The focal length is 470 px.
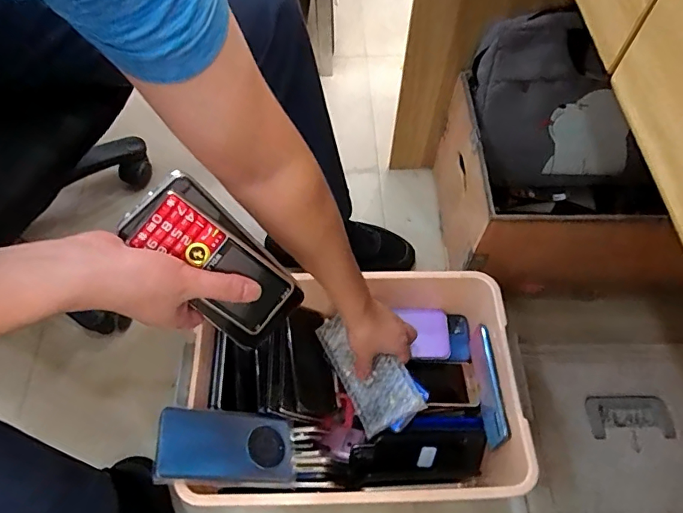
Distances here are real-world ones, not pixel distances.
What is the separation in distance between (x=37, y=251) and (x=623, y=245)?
2.297ft

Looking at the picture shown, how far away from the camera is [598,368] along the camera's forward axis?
758 mm

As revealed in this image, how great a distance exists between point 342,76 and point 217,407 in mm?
905

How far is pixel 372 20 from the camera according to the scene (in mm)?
1517

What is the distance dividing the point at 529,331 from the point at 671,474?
276 mm

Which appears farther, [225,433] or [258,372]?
[258,372]

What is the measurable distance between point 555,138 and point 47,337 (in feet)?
3.04

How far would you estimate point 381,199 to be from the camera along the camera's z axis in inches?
38.03

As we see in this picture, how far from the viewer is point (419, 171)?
39.73 inches

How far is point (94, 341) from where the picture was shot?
823 mm

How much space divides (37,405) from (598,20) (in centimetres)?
87.8

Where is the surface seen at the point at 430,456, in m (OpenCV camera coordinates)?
(0.118, 0.266, 0.628)

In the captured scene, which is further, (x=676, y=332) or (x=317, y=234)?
(x=676, y=332)

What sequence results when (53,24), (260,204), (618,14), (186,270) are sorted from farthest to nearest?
(53,24), (260,204), (186,270), (618,14)

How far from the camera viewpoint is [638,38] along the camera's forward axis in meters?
0.19

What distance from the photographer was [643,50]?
18.8 centimetres

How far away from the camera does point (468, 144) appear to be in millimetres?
739

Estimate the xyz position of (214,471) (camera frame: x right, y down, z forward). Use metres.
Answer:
(-0.141, 0.239, 0.525)

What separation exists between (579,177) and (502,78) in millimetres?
231

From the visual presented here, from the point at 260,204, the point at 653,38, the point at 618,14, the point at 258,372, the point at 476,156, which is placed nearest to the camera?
the point at 653,38

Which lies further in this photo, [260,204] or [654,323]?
[654,323]

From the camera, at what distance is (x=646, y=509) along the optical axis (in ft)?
2.18

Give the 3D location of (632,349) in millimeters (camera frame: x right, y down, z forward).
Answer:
(476, 152, 774)
